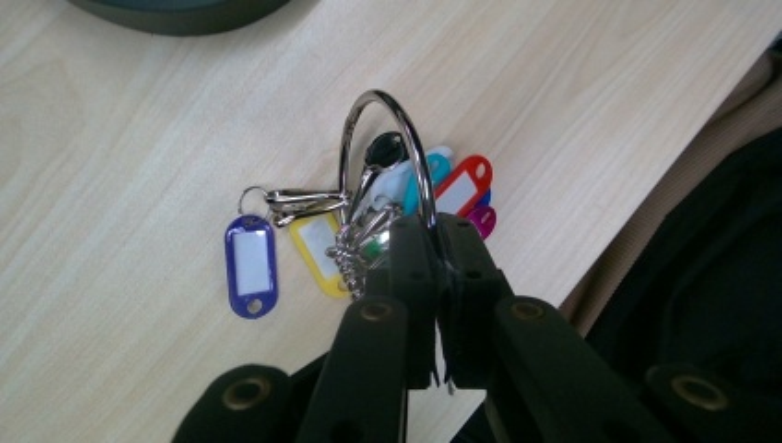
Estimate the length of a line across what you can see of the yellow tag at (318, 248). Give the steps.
Physical span ≈ 3.8 cm
Endpoints: (311, 218), (329, 294)
Apparent span = √((329 - 311)² + (294 - 218)²) = 78 px
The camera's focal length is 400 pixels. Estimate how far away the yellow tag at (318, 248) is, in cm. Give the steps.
Distance from the camera = focal length · physical span / apparent span = 400 · 3.8 / 78 = 19.5 cm
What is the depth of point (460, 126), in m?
0.196
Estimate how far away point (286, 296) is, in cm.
19.3
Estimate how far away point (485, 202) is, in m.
0.195
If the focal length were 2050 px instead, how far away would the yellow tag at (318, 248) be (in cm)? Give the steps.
Distance from the camera = focal length · physical span / apparent span = 2050 · 3.8 / 78 = 99.9 cm
